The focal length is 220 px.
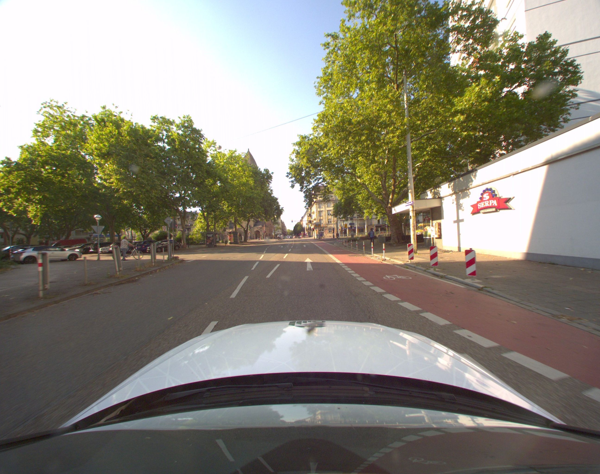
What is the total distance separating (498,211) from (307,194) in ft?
65.6

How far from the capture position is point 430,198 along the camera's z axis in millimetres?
15310

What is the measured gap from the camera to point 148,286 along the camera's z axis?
7108mm

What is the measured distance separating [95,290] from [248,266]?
5.43 metres

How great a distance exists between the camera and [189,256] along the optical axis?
18703 mm

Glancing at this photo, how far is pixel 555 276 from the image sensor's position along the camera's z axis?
247 inches

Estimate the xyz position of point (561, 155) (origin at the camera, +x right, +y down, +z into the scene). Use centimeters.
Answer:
(848, -262, 740)

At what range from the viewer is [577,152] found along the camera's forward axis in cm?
694

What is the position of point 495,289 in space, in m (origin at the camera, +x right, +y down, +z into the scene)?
(4.71, 1.31, 5.54)

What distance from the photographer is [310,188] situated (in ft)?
92.3

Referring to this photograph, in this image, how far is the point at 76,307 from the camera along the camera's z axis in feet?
17.1

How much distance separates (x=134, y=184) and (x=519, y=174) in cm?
2935

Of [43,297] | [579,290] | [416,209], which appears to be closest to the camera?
[579,290]

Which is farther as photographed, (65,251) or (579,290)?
(65,251)

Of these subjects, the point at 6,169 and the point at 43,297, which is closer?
the point at 43,297

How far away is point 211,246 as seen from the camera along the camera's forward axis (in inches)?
1397

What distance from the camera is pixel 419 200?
50.4 feet

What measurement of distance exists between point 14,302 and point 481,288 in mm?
11653

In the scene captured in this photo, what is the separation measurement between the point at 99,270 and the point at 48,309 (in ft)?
24.0

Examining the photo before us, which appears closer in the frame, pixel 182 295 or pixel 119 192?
pixel 182 295

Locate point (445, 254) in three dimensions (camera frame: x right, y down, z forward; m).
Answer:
(7.83, 1.02, 12.44)

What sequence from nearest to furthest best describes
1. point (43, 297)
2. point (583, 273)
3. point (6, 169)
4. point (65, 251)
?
point (43, 297) → point (583, 273) → point (65, 251) → point (6, 169)

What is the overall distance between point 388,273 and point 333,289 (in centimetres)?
318
